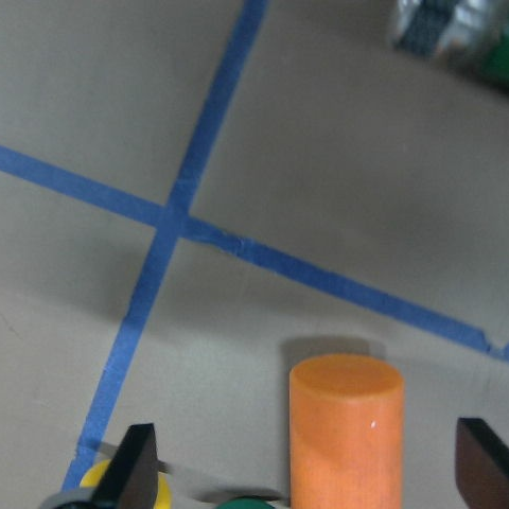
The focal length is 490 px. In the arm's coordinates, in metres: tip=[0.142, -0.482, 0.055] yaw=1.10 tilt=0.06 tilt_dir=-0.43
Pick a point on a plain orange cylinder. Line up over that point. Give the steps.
Plain orange cylinder: at (346, 425)
Spot straight below the gripper: (293, 376)
Gap right in the picture: about 0.020 m
Gap up in the picture: about -0.016 m
Picture right, in the arm's axes = (cos(yaw), sin(yaw)) = (cos(1.10), sin(1.10)) = (0.454, 0.891)
Picture up, in the arm's axes = (-sin(yaw), cos(yaw)) = (-0.891, 0.454)
Move = gap right * picture right + gap up * picture up = 0.020 * (0.454, 0.891) + (-0.016) * (-0.891, 0.454) = (0.023, 0.011) m
New position = tip + move = (0.142, -0.482) + (0.023, 0.011) = (0.165, -0.471) m
Distance to move = sqrt(0.023^2 + 0.011^2) = 0.025 m
Lined up before the move (within 0.02 m)? 0.025 >= 0.02, so no
